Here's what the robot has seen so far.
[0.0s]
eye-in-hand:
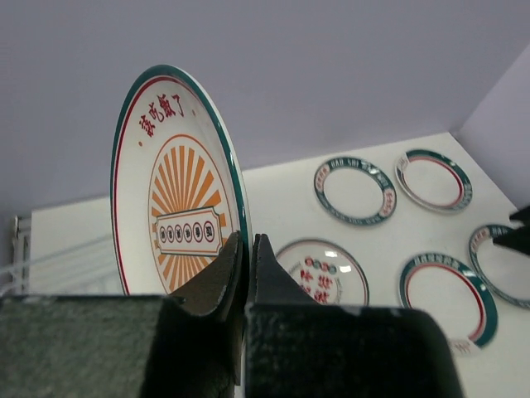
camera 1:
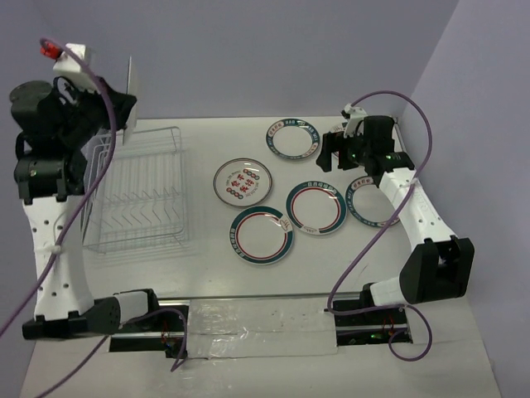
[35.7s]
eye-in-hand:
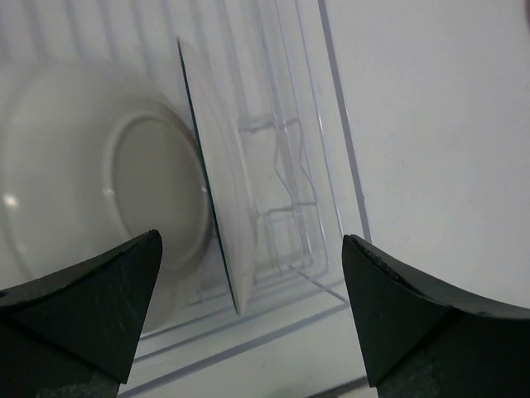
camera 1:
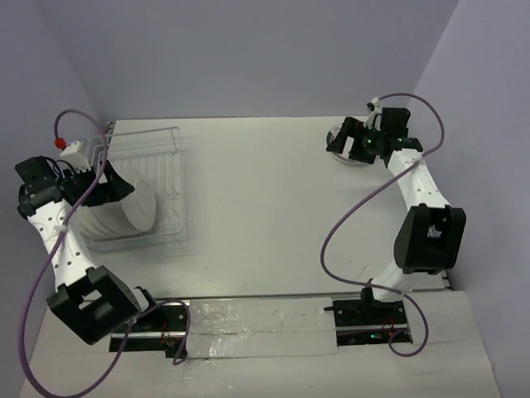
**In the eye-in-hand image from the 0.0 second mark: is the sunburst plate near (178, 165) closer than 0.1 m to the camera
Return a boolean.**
false

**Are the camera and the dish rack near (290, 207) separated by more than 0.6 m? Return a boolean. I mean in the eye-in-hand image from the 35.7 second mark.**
false

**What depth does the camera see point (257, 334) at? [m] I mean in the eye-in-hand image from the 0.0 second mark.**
0.031 m

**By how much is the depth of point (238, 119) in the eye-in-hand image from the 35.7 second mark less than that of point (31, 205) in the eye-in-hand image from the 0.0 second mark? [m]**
0.269 m

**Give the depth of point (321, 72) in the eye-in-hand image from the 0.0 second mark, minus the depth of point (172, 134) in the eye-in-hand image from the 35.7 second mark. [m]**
0.400 m

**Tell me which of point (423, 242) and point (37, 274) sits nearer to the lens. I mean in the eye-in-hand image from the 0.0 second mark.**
point (37, 274)

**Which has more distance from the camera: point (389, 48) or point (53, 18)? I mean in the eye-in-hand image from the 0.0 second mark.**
point (389, 48)

